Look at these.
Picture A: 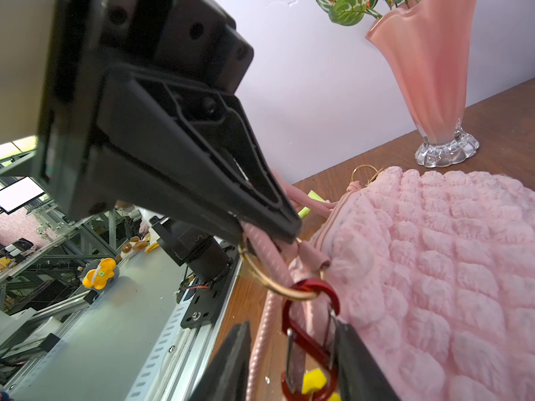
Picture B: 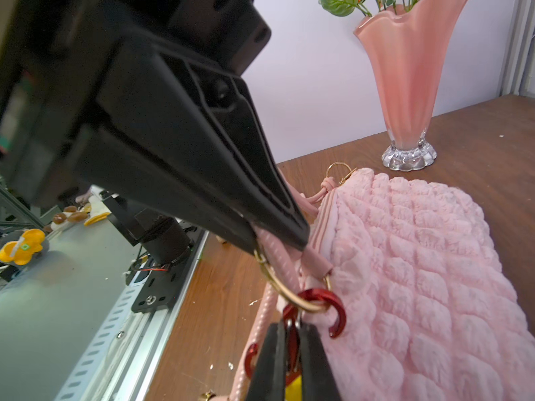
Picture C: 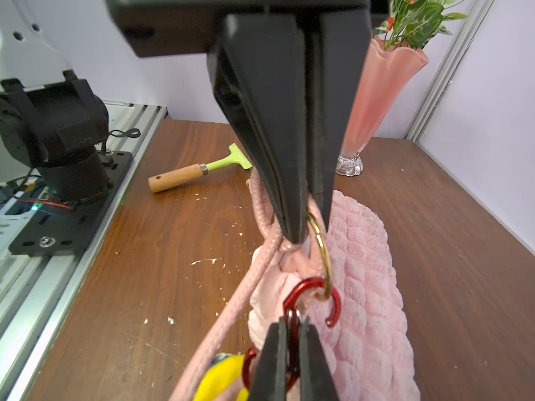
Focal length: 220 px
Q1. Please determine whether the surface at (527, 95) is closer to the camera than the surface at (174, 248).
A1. nope

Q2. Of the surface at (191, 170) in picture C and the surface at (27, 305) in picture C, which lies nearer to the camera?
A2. the surface at (27, 305) in picture C

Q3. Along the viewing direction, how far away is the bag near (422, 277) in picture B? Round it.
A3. 15 centimeters

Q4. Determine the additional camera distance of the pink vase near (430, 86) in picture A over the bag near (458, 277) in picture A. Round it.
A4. 18 centimeters

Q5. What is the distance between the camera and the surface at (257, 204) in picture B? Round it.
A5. 9 centimeters

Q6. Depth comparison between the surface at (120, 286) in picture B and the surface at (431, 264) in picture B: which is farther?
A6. the surface at (120, 286) in picture B

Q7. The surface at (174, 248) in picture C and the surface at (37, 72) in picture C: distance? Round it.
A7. 23 centimeters

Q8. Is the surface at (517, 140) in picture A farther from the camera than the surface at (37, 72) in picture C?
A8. yep

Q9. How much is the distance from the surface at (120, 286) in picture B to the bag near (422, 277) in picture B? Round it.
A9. 51 centimeters

